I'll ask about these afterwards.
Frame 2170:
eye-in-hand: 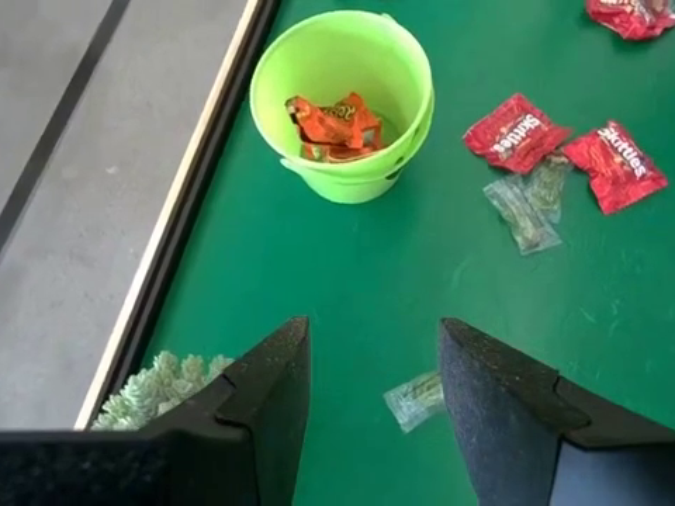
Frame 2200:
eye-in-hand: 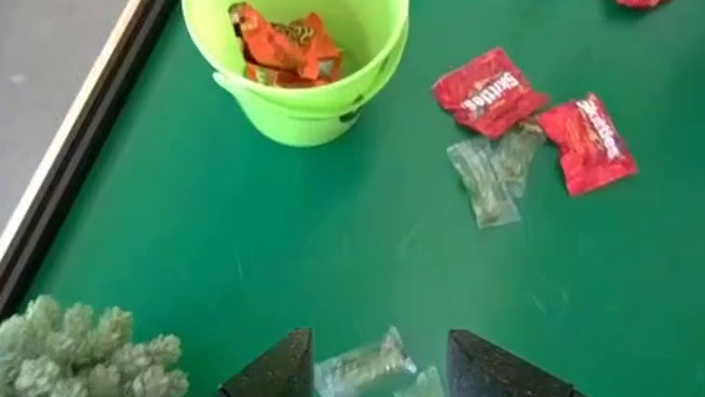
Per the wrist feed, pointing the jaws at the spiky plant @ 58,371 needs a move down.
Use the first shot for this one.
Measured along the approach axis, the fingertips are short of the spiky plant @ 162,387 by 17.1 centimeters.
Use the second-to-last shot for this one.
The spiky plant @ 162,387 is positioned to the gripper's left.
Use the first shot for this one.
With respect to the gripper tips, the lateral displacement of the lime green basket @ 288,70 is 5.2 centimeters left.
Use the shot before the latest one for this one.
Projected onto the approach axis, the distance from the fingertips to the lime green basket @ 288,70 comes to 34.6 centimeters.
